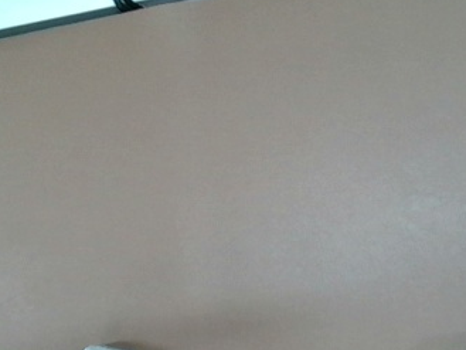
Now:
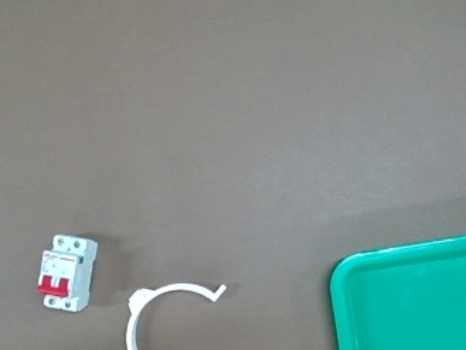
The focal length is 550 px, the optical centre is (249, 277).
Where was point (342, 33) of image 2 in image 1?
[443, 108]
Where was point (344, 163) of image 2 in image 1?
[443, 268]
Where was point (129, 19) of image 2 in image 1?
[184, 87]
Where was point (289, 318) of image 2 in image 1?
out of view
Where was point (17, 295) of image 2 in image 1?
out of view
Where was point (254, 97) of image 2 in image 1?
[332, 184]
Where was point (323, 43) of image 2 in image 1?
[420, 120]
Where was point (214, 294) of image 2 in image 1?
out of view
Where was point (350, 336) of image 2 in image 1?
out of view
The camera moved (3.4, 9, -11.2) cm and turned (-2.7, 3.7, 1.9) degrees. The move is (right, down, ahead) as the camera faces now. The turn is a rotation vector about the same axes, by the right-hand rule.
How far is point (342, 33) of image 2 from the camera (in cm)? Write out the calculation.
Match in image 1: (443, 108)
Lens distortion: small
With the camera's turn undone = (443, 108) rotated by (2.7, -3.7, -1.9) degrees = (401, 77)
Disparity in x = 401 - 342 = 59 px
Pixels from centre = 401 - 249 = 152 px
Depth = (focal length × move right - pixels from centre × move ahead) / disparity = (550 × 3.4 - 152 × (-11.2)) / 59 = (1870 - (-1702.4)) / 59 = 3572.4 / 59 = 60.5 cm
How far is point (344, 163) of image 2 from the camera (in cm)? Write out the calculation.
Match in image 1: (443, 268)
Lens distortion: small
With the camera's turn undone = (443, 268) rotated by (2.7, -3.7, -1.9) degrees = (403, 237)
Disparity in y = 237 - 163 = 74 px
Pixels from centre = 237 - 277 = -40 px
Depth = (focal length × move down - pixels from centre × move ahead) / disparity = (550 × 9 - (-40) × (-11.2)) / 74 = (4950 - 448) / 74 = 4502 / 74 = 60.8 cm
